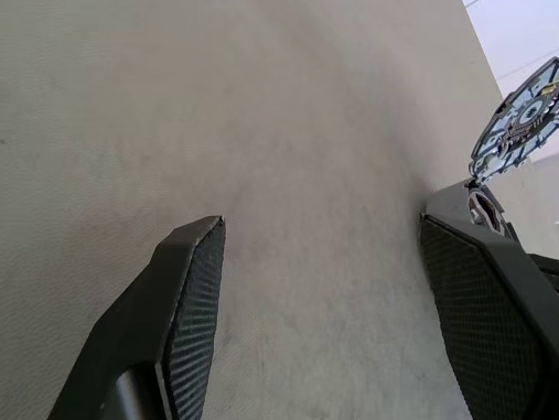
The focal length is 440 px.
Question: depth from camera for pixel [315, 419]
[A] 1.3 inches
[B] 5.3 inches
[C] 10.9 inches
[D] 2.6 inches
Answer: B

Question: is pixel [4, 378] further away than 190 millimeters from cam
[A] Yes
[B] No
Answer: B

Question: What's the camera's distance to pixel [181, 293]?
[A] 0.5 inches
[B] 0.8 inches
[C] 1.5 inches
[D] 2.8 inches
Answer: D

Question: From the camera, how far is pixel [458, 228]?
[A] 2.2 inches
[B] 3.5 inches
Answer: B

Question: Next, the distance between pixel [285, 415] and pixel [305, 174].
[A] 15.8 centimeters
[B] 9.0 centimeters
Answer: B

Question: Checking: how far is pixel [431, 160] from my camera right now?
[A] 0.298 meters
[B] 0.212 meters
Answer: A

